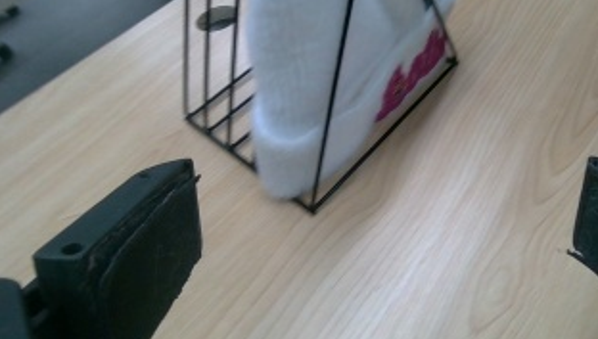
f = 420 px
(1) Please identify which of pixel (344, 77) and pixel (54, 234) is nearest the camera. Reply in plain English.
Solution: Between pixel (54, 234) and pixel (344, 77), the nearer to the camera turns out to be pixel (344, 77).
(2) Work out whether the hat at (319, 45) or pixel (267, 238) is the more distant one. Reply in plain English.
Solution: Given the hat at (319, 45) and pixel (267, 238), the farther one from the lens is pixel (267, 238).
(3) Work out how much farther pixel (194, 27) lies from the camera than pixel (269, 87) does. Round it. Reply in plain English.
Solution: The depth offset of pixel (194, 27) relative to pixel (269, 87) is 9 inches.
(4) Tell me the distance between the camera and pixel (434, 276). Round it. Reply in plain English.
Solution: The distance from the camera to pixel (434, 276) is 10 inches.
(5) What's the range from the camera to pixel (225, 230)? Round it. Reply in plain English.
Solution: Seen from the camera, pixel (225, 230) lies at a depth of 12 inches.
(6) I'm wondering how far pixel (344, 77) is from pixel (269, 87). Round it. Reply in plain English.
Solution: As the crow flies, pixel (269, 87) to pixel (344, 77) is 2 inches.
